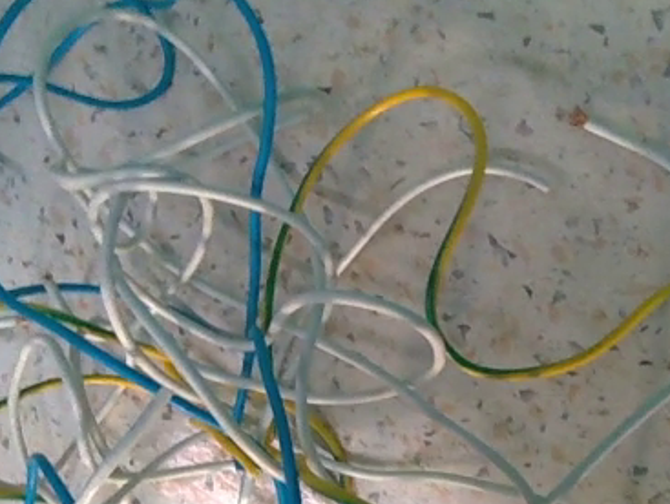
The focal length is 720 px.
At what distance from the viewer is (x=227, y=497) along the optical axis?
149mm

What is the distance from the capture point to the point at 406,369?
0.136 meters

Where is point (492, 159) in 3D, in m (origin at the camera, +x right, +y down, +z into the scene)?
(0.029, -0.017, 0.131)

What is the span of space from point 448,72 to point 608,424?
7.1 centimetres

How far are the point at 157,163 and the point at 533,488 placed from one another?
0.330 ft

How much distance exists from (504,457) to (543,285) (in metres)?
0.032

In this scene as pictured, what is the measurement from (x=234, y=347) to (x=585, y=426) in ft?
0.231

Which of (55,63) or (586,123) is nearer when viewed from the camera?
(586,123)

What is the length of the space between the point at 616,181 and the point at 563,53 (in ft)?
0.083

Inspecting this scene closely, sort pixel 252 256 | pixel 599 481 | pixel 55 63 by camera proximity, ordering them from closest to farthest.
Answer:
pixel 599 481, pixel 252 256, pixel 55 63

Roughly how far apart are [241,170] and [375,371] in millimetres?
49

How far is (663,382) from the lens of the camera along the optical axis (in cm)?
11.8

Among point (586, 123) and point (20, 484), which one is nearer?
point (586, 123)

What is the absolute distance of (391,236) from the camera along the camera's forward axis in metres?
0.138

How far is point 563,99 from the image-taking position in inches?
4.98

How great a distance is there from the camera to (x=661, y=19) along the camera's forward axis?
120 millimetres

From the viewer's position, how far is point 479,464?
13.0 centimetres

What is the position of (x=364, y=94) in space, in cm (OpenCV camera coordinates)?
(0.6, -3.1, 14.1)

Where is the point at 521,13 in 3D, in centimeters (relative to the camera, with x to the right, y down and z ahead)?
(3.4, -4.4, 13.0)

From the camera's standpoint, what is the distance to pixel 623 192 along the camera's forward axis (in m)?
0.122

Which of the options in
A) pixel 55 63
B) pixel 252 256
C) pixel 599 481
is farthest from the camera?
pixel 55 63

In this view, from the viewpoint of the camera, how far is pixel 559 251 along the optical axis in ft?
0.412
